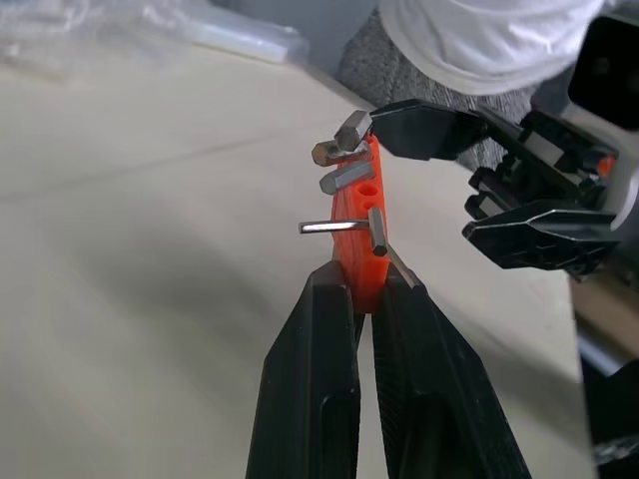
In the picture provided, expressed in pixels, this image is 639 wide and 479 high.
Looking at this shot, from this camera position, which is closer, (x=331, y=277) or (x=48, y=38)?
(x=331, y=277)

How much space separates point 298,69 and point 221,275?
1.916 feet

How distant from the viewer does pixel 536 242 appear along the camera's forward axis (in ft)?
0.431

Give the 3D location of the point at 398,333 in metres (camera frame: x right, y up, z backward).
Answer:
(0.014, -0.016, -0.068)

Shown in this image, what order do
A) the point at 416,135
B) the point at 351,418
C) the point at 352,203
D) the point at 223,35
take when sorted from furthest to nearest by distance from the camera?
the point at 223,35
the point at 416,135
the point at 352,203
the point at 351,418

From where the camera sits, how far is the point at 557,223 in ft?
0.440

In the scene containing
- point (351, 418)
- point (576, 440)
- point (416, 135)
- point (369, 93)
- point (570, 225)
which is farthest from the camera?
point (369, 93)

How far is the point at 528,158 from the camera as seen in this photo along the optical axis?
6.93 inches

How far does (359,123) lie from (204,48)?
55.1cm

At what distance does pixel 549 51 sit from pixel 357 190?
698 millimetres

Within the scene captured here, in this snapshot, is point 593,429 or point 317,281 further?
point 593,429

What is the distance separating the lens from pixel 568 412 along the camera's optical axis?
30.3 cm

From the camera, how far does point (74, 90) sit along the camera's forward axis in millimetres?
329

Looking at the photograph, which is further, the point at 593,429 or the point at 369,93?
the point at 369,93

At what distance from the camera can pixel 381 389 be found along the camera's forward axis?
0.238ft

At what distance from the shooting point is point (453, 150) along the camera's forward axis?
201 millimetres

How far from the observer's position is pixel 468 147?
202 mm

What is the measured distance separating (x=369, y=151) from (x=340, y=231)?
0.067 feet

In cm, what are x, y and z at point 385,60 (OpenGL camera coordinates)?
(11.9, 33.1, -71.3)

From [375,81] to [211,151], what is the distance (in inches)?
19.39

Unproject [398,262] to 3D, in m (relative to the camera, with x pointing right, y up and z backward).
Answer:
(0.017, -0.005, -0.085)

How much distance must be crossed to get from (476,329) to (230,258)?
8.34 inches

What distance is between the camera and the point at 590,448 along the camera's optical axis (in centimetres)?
28.3
